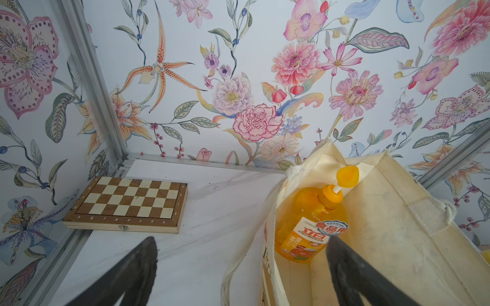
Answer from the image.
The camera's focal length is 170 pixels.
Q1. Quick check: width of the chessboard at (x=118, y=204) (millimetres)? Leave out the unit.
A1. 129

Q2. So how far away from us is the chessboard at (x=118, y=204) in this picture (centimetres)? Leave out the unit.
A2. 41.1

